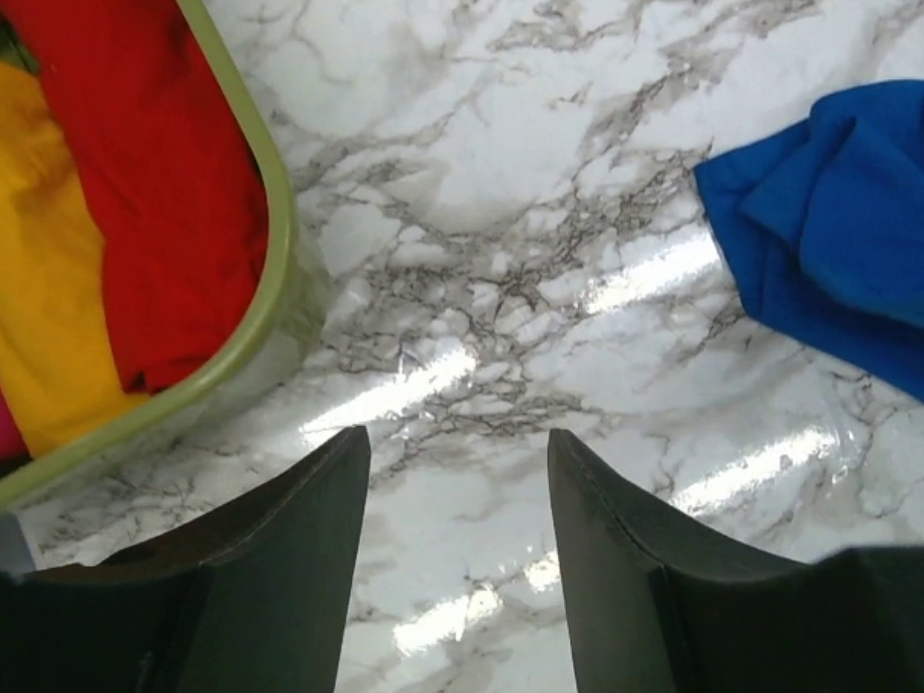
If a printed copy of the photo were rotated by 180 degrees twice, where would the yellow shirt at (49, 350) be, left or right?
Left

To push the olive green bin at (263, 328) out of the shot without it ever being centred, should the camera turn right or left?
Right

